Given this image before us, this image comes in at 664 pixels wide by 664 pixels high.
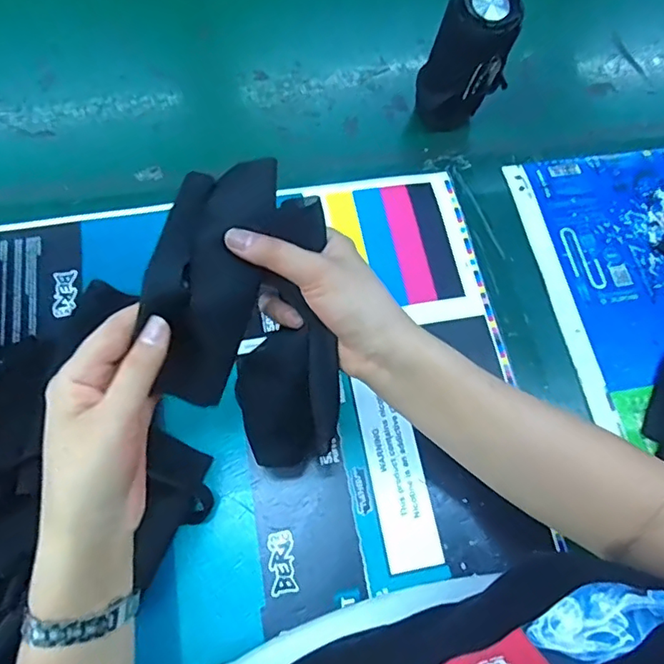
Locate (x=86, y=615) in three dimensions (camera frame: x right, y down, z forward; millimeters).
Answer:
(-129, 149, 294)

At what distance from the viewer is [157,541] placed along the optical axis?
40.9 cm

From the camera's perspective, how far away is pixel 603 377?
1.541 feet

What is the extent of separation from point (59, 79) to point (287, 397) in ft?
1.464

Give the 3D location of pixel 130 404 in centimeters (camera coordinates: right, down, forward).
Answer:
(-11.0, 3.9, 29.9)

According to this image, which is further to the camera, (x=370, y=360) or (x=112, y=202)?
(x=112, y=202)

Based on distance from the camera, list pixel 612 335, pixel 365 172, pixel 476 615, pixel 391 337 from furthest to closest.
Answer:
pixel 365 172 → pixel 612 335 → pixel 476 615 → pixel 391 337

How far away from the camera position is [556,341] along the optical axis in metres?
0.476

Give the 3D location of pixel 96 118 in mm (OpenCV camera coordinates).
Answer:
(-238, -217, 543)

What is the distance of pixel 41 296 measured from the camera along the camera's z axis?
467 mm

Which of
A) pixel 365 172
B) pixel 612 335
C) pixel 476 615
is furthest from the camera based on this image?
pixel 365 172

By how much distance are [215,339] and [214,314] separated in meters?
0.016

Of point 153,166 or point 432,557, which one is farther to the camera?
point 153,166

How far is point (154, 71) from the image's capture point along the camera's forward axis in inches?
22.42

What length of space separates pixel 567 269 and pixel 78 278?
1.457ft

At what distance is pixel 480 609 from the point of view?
0.403 metres

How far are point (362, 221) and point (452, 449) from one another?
0.777 feet

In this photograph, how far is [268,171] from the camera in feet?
1.171

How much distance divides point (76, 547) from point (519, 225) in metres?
0.443

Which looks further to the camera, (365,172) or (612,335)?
(365,172)

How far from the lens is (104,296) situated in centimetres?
44.5

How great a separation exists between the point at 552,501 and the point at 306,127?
16.46 inches

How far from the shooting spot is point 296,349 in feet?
1.176
